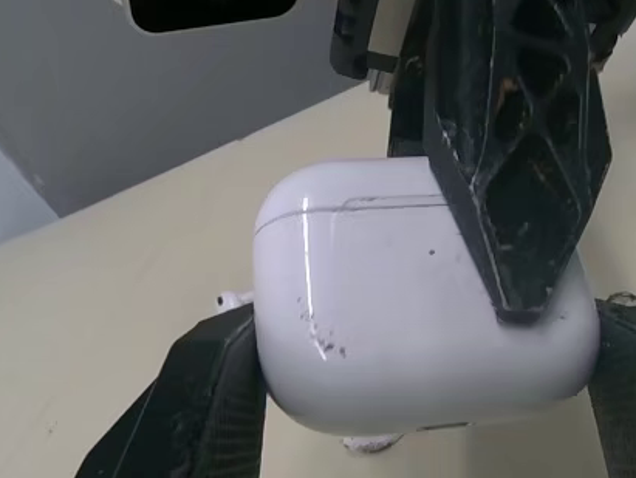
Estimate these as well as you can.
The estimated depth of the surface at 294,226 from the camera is 9 centimeters.
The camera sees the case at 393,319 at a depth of 8 centimeters.
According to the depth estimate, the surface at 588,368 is 8 centimeters from the camera.
